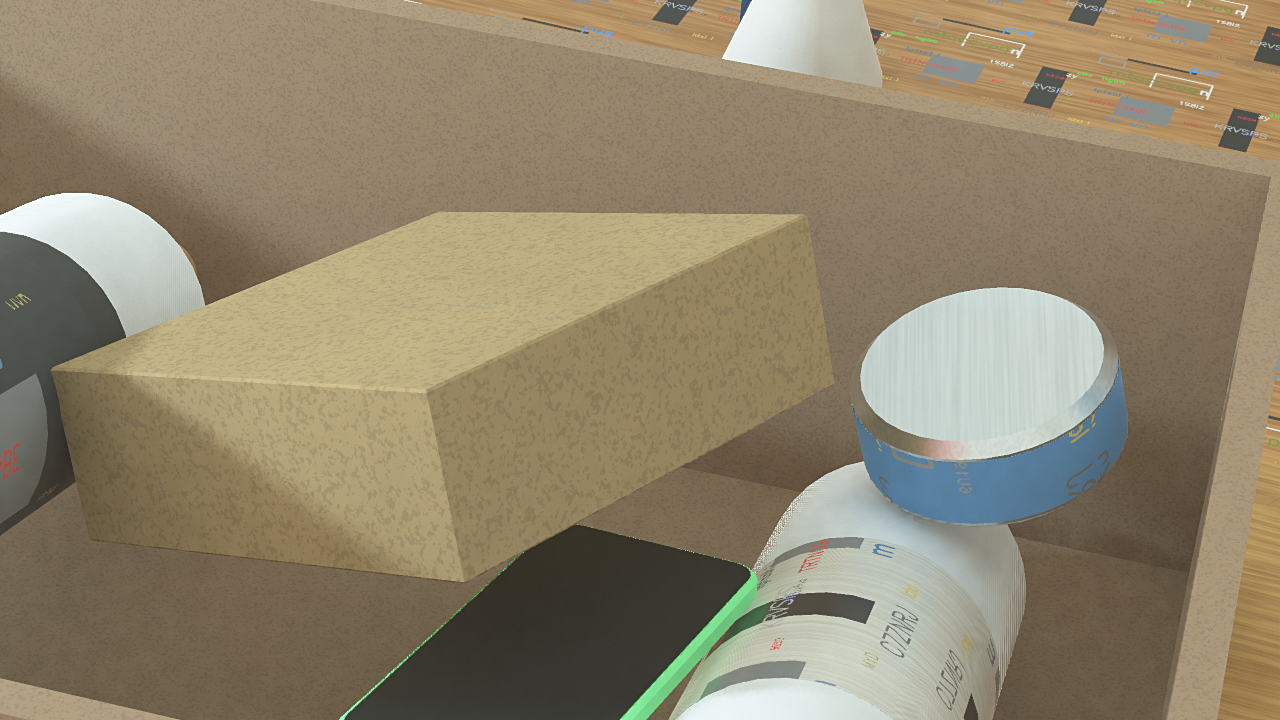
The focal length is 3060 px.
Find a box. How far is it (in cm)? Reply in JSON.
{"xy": [446, 388], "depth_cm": 81.4}
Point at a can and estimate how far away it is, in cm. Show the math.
Location: (990, 407)
Edge pixels: (857, 429), (1122, 385)
Apparent size = √((1122 − 857)² + (429 − 385)²) = 269 px
True size ≈ 8.3 cm
Depth = focal length × true size / apparent size = 3060 × 8.3 / 269 = 94.4 cm
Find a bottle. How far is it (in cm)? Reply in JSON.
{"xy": [866, 616], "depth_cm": 88.0}
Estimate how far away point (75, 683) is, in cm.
102.3
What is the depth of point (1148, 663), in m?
1.07
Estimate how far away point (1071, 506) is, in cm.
111.2
